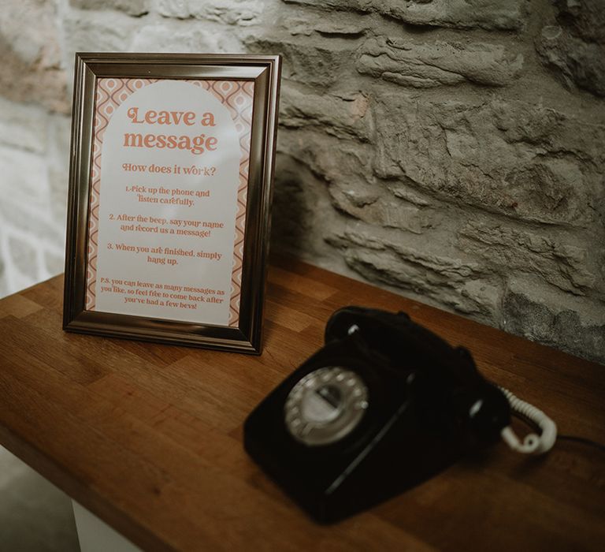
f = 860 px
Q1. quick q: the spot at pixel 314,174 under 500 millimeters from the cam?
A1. nope

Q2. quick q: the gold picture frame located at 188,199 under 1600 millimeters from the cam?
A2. yep

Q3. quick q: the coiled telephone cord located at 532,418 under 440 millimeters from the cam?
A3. nope

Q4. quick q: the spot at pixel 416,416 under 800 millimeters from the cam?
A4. yep

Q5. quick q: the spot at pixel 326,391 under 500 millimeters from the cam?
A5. nope

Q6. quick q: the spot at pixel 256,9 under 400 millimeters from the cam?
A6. nope

